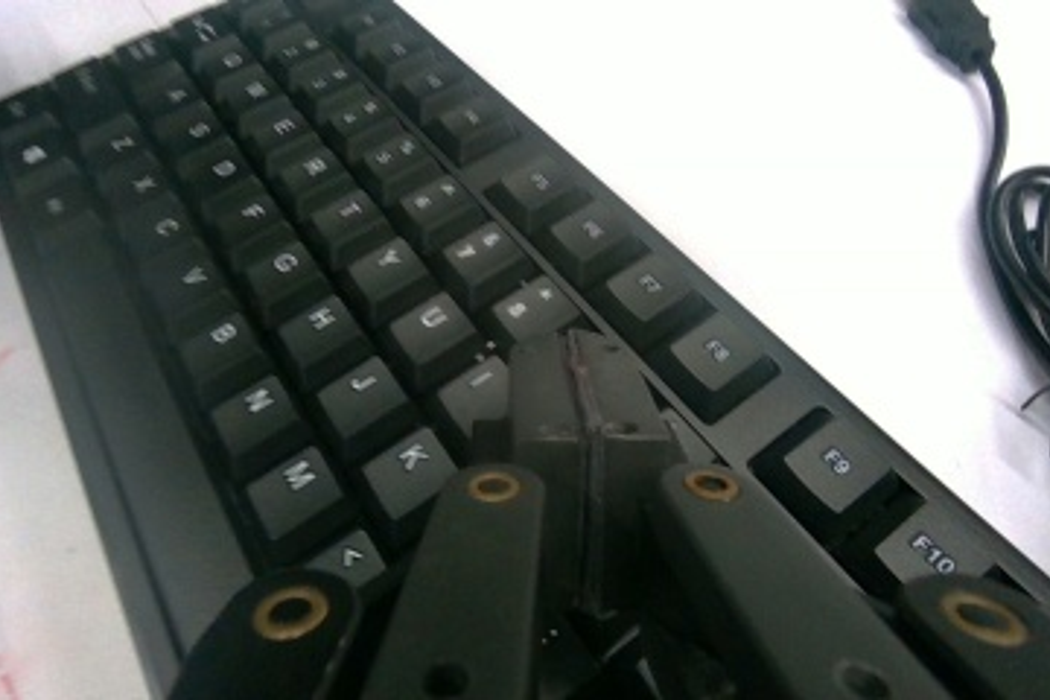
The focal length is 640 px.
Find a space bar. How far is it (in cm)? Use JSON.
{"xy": [188, 541], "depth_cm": 11.2}
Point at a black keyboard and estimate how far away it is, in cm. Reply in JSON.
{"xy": [304, 226], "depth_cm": 14.9}
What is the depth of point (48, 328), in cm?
14.4
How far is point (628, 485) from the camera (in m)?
0.08
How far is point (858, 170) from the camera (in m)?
0.17
